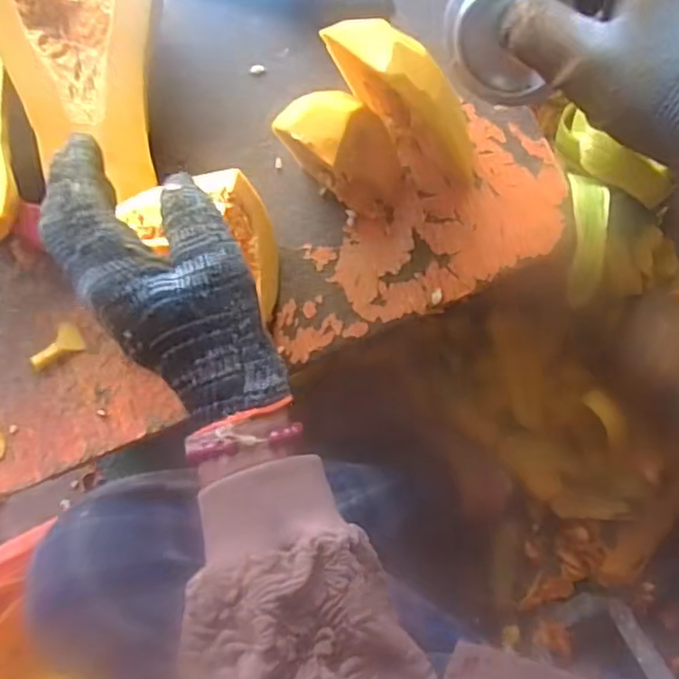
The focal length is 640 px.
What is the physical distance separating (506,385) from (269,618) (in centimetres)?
51.4

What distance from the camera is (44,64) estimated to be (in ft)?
1.660

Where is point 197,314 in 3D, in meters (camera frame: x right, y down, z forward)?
(-0.066, -0.011, 0.312)

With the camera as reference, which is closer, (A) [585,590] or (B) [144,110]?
(B) [144,110]

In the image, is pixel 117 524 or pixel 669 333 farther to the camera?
pixel 669 333

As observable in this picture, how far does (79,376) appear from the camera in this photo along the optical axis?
1.756ft

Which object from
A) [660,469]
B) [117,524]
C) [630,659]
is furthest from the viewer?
[660,469]

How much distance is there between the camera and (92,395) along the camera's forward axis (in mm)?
530

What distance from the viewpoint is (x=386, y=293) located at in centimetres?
49.5

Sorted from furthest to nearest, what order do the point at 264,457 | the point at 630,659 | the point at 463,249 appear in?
the point at 630,659
the point at 463,249
the point at 264,457

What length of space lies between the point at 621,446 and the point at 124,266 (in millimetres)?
595

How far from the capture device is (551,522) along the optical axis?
725mm

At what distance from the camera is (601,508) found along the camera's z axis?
2.339 feet

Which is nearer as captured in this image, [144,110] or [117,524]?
[117,524]

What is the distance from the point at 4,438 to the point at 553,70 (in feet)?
1.602

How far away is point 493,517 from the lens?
739 millimetres

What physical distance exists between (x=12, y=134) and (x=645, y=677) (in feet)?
2.415

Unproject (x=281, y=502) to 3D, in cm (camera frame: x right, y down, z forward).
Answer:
(-2.7, 8.0, 31.8)

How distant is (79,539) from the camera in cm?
35.7

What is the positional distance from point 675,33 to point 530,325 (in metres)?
0.523

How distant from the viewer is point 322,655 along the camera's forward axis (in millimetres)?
296

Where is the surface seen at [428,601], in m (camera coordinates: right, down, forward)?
(0.107, 0.309, 0.743)

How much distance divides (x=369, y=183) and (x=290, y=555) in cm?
28.0
